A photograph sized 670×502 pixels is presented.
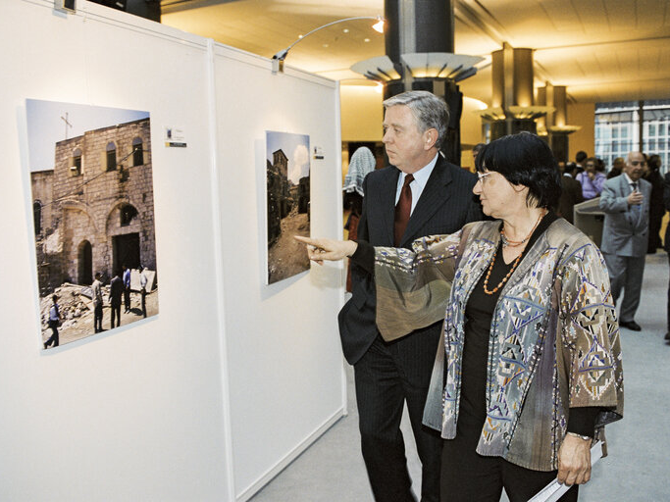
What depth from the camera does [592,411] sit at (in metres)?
1.80

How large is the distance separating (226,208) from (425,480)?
4.89 ft

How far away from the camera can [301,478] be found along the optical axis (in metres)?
3.48

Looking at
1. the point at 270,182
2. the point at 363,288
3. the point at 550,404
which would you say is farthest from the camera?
the point at 270,182

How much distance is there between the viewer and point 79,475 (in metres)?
2.24

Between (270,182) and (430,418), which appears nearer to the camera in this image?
(430,418)

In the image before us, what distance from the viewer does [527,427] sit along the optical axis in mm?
1869

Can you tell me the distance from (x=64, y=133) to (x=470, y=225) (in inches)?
54.3

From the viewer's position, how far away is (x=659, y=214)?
372 inches

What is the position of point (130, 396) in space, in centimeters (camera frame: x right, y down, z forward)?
(-79, 56, 246)

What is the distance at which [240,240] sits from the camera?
3.13m

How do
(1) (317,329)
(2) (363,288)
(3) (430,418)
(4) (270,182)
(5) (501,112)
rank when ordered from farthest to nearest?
(5) (501,112) → (1) (317,329) → (4) (270,182) → (2) (363,288) → (3) (430,418)

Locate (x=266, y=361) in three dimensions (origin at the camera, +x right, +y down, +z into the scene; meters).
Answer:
(-0.37, 0.59, 3.40)

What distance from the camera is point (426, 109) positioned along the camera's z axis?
249 centimetres

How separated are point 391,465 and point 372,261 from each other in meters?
0.92

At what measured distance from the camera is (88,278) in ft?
7.07

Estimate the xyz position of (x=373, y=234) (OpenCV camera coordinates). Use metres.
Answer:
(0.16, -0.07, 2.62)

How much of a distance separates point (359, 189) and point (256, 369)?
8.08 feet

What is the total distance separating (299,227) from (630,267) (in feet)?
14.5

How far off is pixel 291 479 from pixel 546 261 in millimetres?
2193

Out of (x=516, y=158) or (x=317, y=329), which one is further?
(x=317, y=329)

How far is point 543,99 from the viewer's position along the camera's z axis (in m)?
20.8

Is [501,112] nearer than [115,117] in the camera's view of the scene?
No
